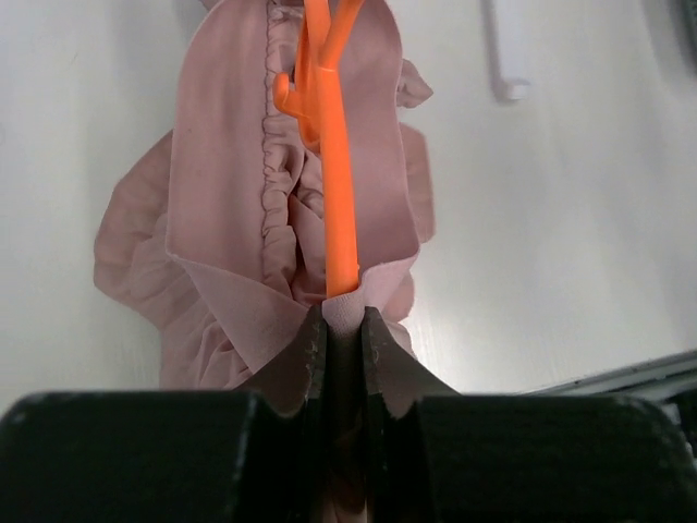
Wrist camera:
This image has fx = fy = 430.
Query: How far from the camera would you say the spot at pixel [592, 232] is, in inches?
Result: 18.1
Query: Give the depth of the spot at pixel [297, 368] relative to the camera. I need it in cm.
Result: 9.0
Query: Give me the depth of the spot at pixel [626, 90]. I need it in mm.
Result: 493
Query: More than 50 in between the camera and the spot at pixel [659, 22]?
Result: No
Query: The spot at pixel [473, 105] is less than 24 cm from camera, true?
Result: No
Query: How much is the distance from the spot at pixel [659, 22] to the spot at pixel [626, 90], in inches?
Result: 4.4
